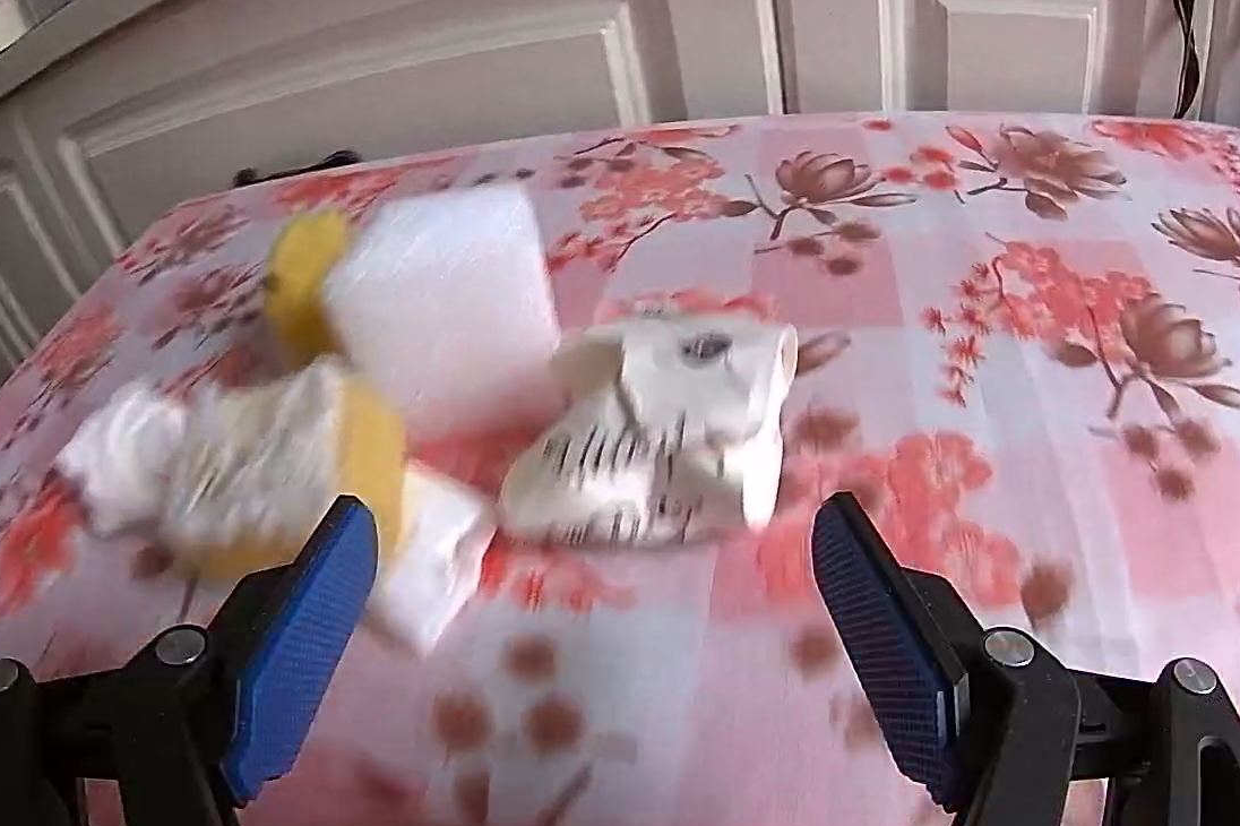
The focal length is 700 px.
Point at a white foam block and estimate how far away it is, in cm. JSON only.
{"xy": [441, 310], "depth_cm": 19.5}
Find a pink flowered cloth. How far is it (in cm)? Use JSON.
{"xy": [1113, 386], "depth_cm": 18.2}
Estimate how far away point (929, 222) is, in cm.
27.0
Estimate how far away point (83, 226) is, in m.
0.621
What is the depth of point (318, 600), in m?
0.091
